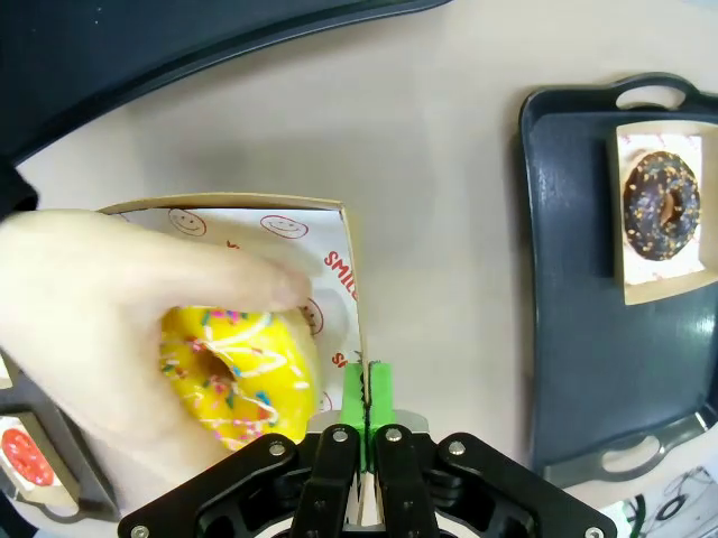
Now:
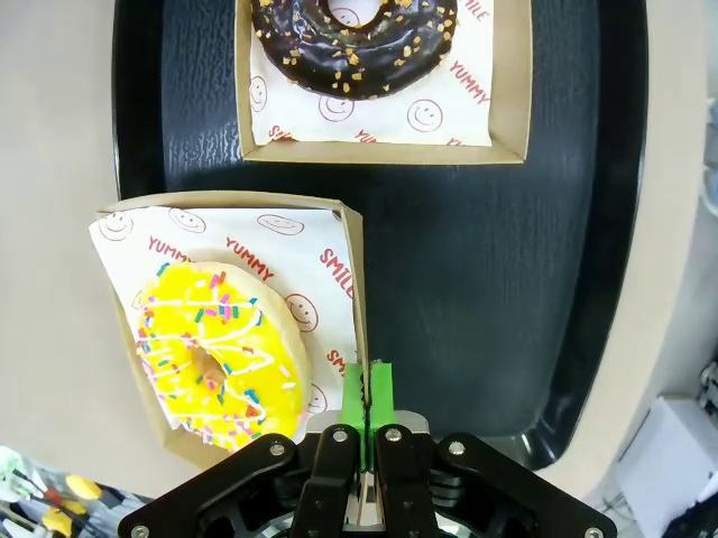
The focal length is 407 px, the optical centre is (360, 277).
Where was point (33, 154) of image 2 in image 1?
[402, 309]
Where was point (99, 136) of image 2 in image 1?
[482, 291]
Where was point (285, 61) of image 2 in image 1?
[643, 249]
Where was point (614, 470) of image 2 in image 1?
hidden
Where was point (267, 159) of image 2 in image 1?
[634, 303]
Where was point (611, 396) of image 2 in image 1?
out of view
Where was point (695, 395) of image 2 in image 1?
out of view
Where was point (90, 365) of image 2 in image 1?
hidden
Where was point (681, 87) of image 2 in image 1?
out of view
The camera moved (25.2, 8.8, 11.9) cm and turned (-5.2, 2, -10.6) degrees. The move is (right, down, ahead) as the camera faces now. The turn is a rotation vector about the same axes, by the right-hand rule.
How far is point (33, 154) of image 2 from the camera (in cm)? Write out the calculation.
Match in image 1: (402, 309)
Lens distortion: too large to triangulate
Estimated depth ≈ 21.2 cm
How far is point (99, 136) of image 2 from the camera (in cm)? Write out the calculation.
Match in image 1: (482, 291)
Lens distortion: too large to triangulate
Estimated depth ≈ 20.9 cm
